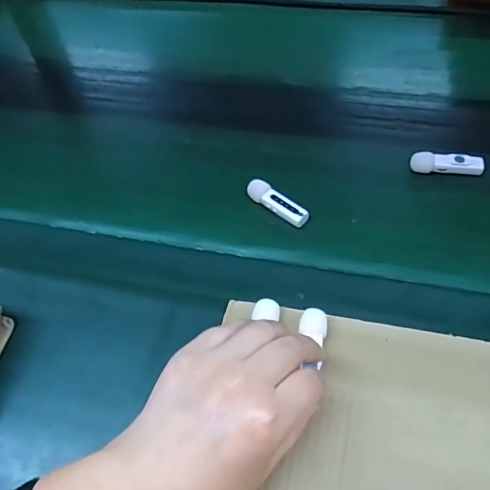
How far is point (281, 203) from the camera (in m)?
0.451
